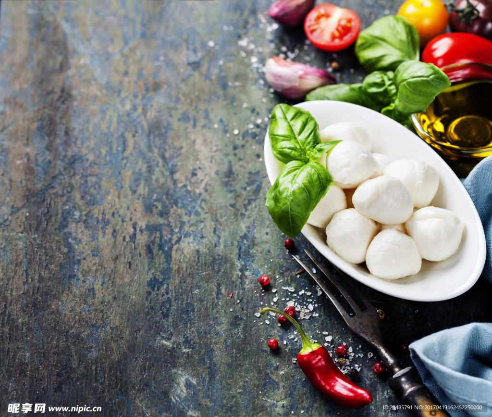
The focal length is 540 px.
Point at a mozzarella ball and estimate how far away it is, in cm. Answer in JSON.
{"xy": [384, 200], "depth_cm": 28.5}
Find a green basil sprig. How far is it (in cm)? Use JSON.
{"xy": [391, 90], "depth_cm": 33.7}
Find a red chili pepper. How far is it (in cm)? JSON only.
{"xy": [325, 371], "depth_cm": 29.9}
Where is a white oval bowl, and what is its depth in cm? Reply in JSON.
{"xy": [447, 196], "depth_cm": 30.5}
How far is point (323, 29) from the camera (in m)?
0.391
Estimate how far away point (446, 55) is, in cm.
35.3
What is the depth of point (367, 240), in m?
0.293
